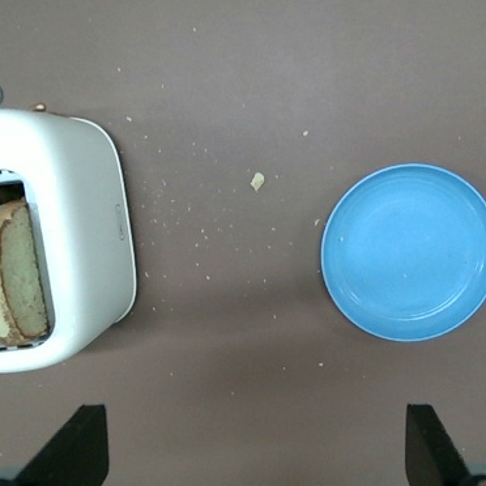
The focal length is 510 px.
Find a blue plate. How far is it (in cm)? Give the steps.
Position in the image: (409, 244)
Endpoints: (410, 165), (410, 340)
Size in the image = 340 - 165 = 175 px
Physical size: about 19.7 cm
Depth = focal length * physical size / size in the image = 510 * 19.7 / 175 = 57.4 cm
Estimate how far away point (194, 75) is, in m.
0.555
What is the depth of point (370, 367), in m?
0.595
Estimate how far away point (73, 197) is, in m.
0.427
